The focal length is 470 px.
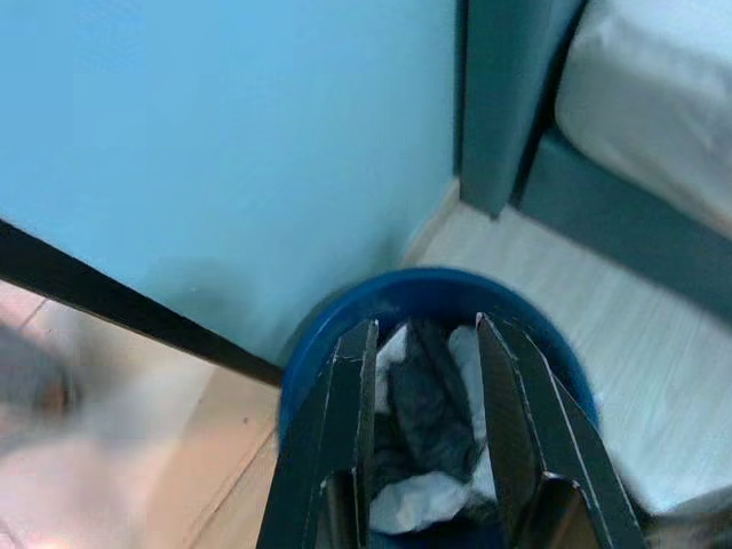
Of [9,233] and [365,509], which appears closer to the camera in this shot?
[365,509]

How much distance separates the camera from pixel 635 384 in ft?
2.138

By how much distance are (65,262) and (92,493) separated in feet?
2.305

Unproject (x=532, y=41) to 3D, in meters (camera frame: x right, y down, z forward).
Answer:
(0.150, -0.217, 0.433)

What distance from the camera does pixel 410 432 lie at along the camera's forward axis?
53.5 cm

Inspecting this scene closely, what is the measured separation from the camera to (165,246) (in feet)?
1.007

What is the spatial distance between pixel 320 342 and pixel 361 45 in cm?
32.3

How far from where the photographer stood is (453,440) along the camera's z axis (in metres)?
0.519

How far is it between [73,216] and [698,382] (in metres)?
0.747

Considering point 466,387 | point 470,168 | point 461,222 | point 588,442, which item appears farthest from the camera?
point 461,222

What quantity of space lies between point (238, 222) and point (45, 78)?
0.171m

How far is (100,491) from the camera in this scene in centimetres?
77.1

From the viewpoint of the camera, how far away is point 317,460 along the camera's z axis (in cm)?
6.9

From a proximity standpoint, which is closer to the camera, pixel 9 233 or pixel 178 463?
pixel 9 233

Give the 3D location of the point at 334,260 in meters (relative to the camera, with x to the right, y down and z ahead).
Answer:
(-0.042, -0.016, 0.540)

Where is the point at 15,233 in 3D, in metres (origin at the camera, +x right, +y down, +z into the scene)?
(-0.173, -0.020, 0.226)

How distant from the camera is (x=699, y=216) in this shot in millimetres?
499

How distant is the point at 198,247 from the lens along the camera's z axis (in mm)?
334

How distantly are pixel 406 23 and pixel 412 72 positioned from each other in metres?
0.058

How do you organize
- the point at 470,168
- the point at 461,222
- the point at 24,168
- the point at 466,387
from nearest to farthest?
the point at 24,168
the point at 466,387
the point at 470,168
the point at 461,222

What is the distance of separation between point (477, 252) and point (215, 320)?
476mm

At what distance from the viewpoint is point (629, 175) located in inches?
20.57

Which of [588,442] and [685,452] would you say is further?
[685,452]
